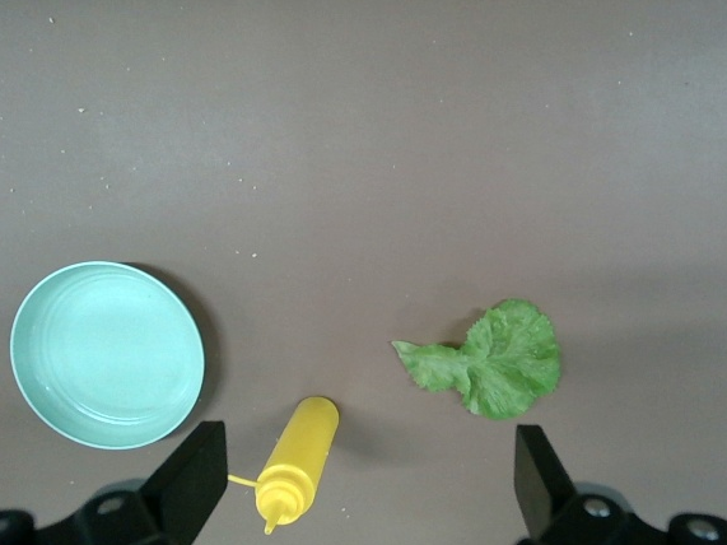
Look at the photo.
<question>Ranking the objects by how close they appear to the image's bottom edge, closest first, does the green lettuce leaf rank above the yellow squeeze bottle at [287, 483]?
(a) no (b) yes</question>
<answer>a</answer>
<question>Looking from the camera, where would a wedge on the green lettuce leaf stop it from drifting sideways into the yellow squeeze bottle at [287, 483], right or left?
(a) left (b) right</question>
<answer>a</answer>
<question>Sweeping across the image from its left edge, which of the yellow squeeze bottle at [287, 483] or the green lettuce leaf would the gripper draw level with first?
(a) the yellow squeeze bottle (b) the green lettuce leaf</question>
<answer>a</answer>
